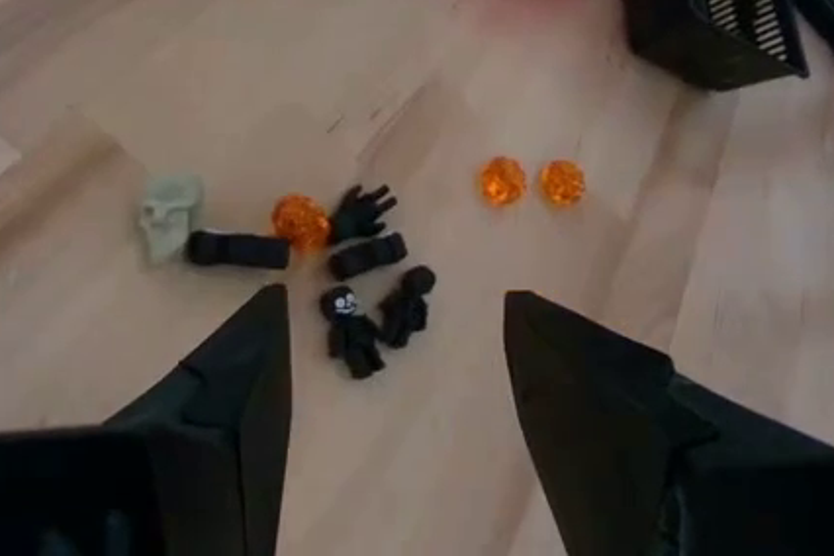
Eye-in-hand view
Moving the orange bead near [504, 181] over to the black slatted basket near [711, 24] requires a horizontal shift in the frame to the right.
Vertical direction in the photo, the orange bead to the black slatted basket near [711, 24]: up.
